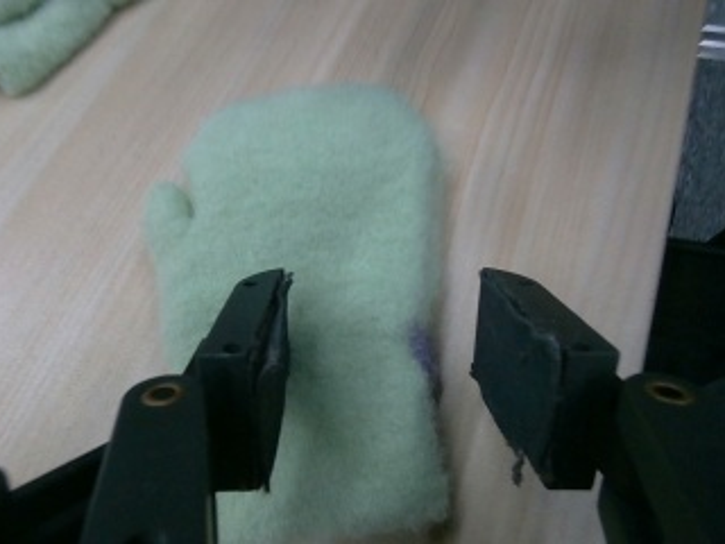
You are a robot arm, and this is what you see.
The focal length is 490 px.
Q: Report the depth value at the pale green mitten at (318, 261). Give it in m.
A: The depth is 0.126 m.
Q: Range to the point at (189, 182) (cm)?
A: 14.8 cm or so.
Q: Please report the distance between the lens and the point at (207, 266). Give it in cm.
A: It's about 12.2 cm away.
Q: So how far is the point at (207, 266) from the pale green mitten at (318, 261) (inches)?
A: Roughly 1.1 in.
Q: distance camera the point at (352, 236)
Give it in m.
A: It's about 0.127 m away.
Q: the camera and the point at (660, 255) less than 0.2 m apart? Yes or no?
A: yes
